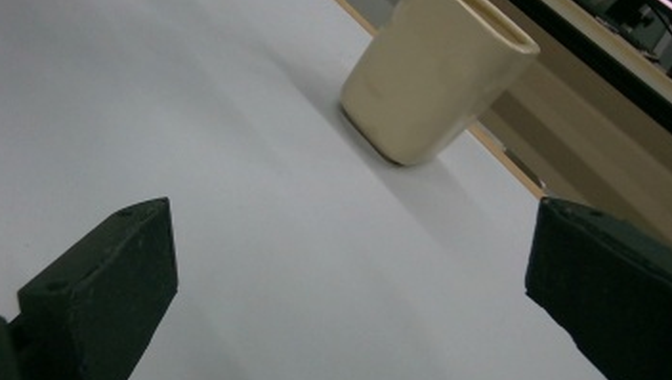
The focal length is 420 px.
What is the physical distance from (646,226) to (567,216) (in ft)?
4.701

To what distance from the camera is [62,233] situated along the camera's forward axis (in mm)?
142

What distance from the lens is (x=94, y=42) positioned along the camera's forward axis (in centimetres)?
21.7

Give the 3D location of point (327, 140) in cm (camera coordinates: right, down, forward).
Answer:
(-0.6, -3.3, 27.7)

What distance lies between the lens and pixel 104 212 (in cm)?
15.7

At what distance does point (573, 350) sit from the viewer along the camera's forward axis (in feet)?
0.875

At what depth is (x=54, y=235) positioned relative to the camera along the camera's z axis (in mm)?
141

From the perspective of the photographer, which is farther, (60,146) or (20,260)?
(60,146)

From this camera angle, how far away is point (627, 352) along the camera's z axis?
7.4 centimetres

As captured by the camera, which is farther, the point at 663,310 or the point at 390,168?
the point at 390,168

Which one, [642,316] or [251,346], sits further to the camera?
[251,346]

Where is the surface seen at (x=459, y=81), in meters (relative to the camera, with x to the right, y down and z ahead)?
(0.073, -0.065, 0.250)

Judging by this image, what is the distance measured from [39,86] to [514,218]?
33.7 centimetres

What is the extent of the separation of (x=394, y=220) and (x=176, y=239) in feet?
0.445

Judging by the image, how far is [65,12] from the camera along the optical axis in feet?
0.724

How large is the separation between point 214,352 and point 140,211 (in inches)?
3.17

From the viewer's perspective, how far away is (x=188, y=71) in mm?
245
